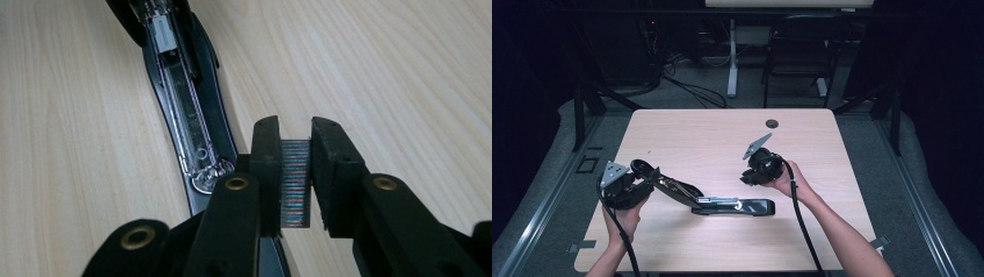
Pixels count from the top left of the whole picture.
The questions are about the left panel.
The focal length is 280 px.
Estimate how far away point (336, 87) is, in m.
0.21
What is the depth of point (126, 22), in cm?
18.1
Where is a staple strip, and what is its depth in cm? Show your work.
Location: (295, 182)
Endpoints: (296, 140), (296, 227)
Span in pixels = 227 − 140 = 87 px
Physical span ≈ 3.0 cm
Distance from the camera = focal length × physical span / span in pixels = 280 × 3.0 / 87 = 9.7 cm
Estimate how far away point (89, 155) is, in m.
0.20
